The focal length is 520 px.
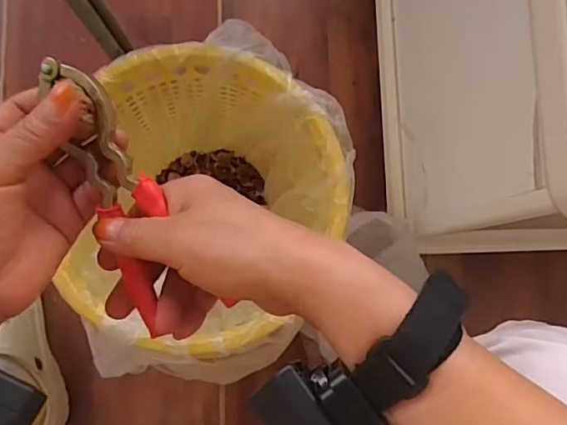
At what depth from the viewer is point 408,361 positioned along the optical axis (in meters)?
0.23

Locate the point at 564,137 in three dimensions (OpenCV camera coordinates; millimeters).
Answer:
(174, -46, 318)

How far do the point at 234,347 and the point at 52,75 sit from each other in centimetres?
27.6

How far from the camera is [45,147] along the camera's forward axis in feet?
0.84

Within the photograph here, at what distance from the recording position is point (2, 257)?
0.811 ft

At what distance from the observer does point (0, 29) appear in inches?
29.48

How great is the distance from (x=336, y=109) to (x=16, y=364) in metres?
0.47

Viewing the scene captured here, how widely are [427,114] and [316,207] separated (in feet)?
0.77

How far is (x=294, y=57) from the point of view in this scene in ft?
2.56

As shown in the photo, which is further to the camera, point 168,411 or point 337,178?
point 168,411

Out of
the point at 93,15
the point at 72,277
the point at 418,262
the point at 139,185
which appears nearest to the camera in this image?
the point at 139,185

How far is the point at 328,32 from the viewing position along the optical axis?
0.79 m

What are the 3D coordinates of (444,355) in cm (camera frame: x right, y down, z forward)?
(7.0, 6.3, 22.5)

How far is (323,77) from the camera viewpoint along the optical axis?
78.2 centimetres

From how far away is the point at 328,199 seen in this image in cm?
48.8

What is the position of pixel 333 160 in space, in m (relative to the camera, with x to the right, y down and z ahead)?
(0.047, -0.049, 0.488)

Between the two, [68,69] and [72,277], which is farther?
[72,277]

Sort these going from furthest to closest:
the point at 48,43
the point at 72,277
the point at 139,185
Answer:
the point at 48,43
the point at 72,277
the point at 139,185

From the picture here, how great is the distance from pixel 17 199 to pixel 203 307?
0.12 m

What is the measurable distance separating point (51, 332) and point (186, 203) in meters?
0.54

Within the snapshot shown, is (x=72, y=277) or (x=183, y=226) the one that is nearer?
(x=183, y=226)

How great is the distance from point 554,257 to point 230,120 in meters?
0.54

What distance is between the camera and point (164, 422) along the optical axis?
2.263ft
